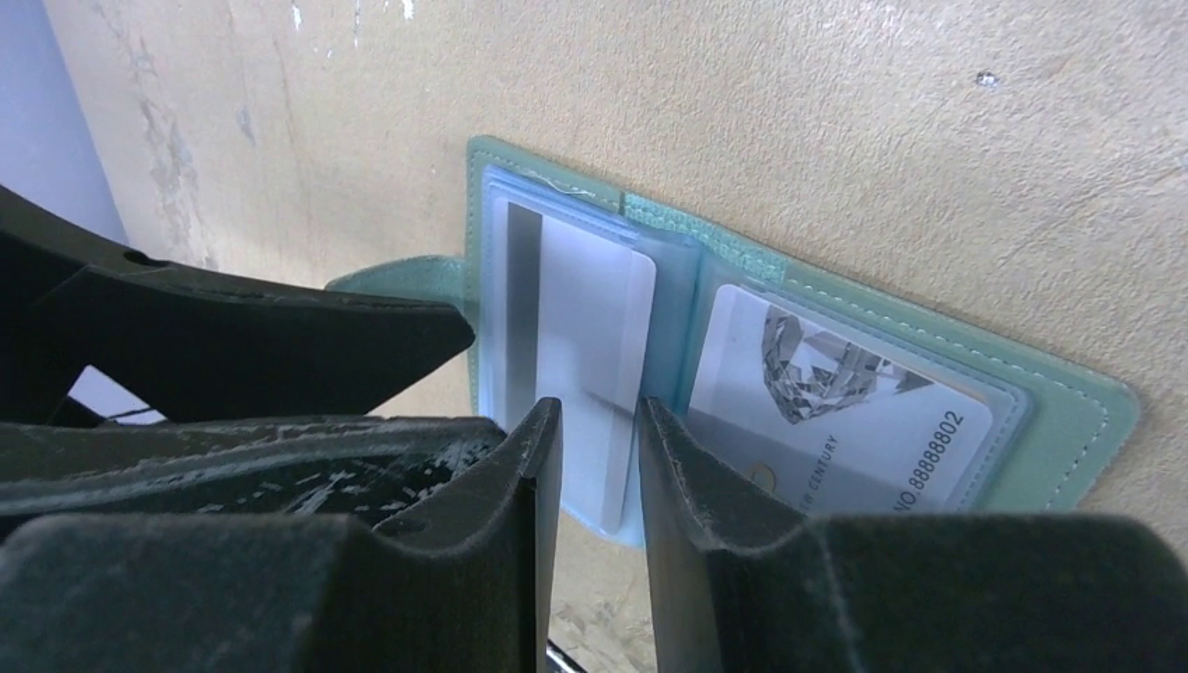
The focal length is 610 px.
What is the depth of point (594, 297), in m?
0.149
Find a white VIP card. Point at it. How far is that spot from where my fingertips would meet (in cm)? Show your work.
Where the fingertips would meet: at (598, 409), depth ≈ 15.0 cm
White VIP card: at (855, 426), depth ≈ 11.8 cm
Ahead = object depth − fingertip depth = 11.8 − 15.0 = -3.2 cm
Right of the fingertips ≈ 5.0 cm
Down from the fingertips ≈ 0.0 cm
Distance = √(ahead² + right² + down²) = √((-3.2)² + 5.0² + 0.0²) = 5.9 cm
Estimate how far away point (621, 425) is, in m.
0.159
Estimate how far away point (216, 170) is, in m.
0.323
